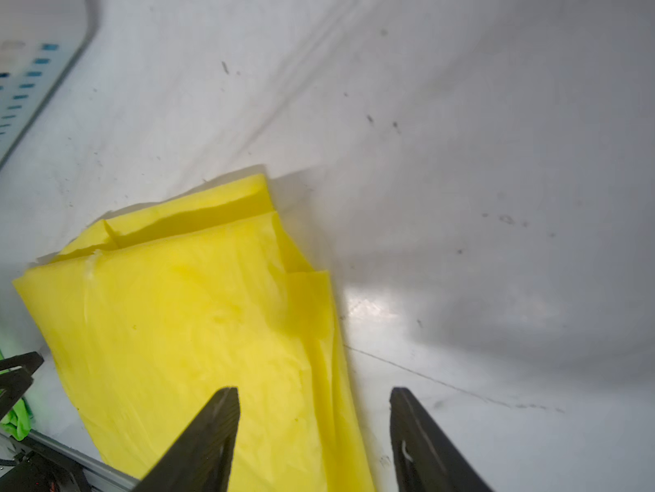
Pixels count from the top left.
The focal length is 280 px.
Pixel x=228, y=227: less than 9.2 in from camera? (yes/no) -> yes
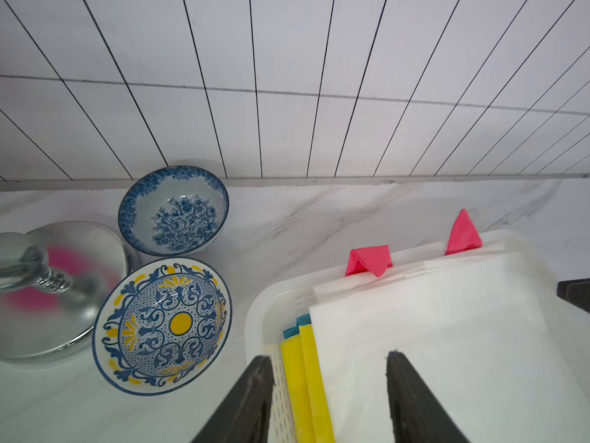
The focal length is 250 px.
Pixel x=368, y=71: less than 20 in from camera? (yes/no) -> yes
